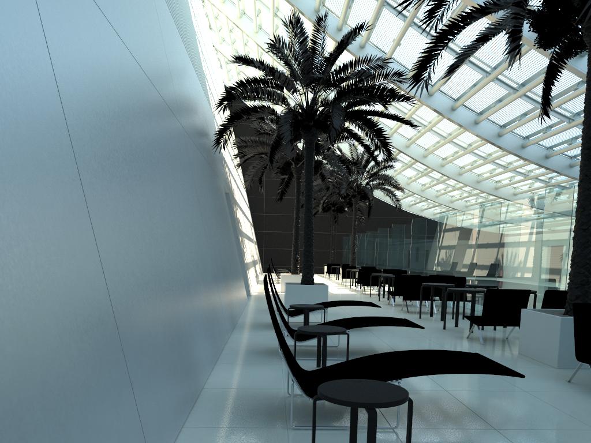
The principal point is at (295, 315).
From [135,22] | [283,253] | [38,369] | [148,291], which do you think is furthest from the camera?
[283,253]

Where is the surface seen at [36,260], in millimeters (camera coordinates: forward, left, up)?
(2031, 1045, 221)

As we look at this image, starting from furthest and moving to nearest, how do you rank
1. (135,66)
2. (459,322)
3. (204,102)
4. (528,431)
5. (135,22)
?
(204,102)
(459,322)
(135,22)
(135,66)
(528,431)

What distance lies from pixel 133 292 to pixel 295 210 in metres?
15.0

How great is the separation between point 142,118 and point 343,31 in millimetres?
15019

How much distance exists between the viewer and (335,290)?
1963 cm

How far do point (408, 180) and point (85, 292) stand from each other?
29259 millimetres

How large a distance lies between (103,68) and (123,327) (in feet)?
6.68

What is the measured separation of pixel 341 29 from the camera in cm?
1710

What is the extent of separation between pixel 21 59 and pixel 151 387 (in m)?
1.92

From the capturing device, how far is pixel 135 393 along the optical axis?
9.58ft

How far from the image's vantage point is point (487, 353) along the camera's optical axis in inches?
281

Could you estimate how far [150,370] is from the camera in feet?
10.9

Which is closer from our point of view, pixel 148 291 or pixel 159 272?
pixel 148 291

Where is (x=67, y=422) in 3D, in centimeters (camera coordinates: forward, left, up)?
(202, 91, -43)

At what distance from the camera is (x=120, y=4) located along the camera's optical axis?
476 cm

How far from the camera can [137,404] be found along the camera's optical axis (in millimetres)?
2903

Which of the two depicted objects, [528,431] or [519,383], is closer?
[528,431]

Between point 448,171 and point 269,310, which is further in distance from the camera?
point 448,171

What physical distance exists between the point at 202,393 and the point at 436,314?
8478 millimetres

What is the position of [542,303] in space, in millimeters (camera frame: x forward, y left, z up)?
(7893, -3879, 179)

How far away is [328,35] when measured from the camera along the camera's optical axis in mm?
17301

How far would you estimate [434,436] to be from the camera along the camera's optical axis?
377cm
